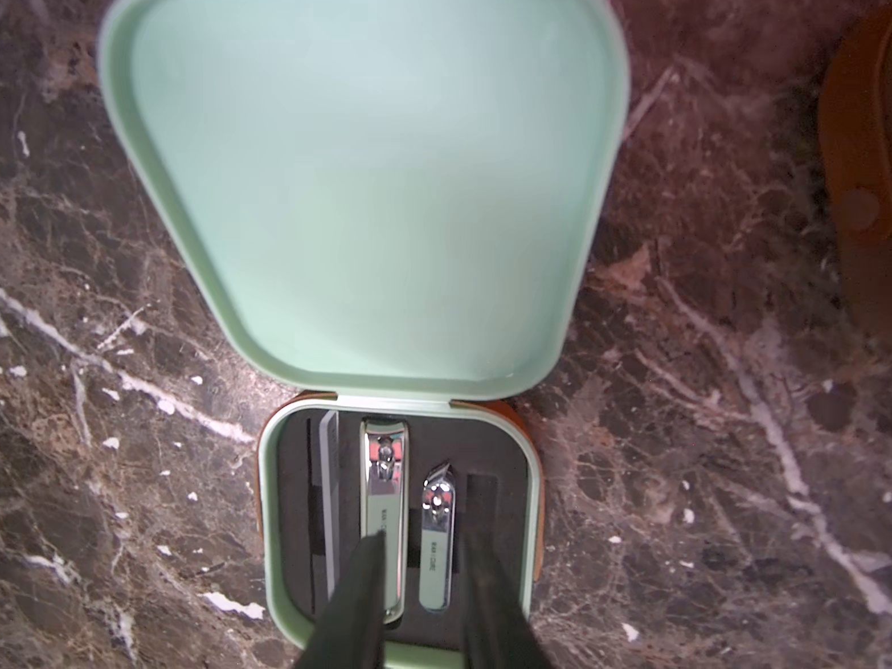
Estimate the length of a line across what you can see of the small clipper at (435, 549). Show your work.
Actual size ≈ 6.0 cm
Edges: (433, 611), (440, 466)
Size in pixels = sqrt((440 - 433)^2 + (611 - 466)^2) = 145 px
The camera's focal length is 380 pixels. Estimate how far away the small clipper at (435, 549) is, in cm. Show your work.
Depth = focal length * actual size / size in pixels = 380 * 6.0 / 145 = 15.7 cm
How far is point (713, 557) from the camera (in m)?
0.153
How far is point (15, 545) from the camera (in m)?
0.200
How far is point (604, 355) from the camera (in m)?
0.146
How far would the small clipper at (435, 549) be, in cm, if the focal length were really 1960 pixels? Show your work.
Depth = focal length * actual size / size in pixels = 1960 * 6.0 / 145 = 81.1 cm
